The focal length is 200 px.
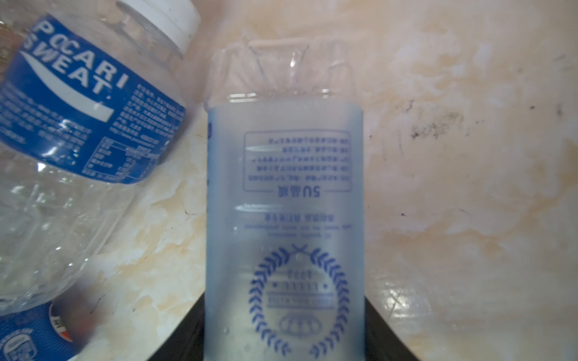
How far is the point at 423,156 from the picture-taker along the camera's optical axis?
10.8 cm

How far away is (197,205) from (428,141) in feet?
0.449

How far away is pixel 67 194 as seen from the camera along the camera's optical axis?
8.9 centimetres

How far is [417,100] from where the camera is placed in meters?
0.110

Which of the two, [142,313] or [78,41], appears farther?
[142,313]

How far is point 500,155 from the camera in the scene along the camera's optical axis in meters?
0.102

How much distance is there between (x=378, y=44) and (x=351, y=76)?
2.2cm

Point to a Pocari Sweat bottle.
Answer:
(78, 125)

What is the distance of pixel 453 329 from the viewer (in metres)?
0.100

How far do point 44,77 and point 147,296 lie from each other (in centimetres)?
12.0

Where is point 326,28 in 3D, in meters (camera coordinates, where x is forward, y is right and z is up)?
(0.121, 0.028, 0.080)

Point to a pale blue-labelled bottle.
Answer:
(285, 203)

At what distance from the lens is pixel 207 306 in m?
0.064

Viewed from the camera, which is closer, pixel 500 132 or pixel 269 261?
pixel 269 261

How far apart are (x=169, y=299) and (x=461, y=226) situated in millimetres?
169

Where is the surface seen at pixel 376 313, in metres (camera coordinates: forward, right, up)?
(0.069, 0.033, -0.045)

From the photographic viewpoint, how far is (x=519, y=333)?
0.096 m

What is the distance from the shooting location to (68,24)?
79mm

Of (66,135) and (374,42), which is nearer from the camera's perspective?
(66,135)
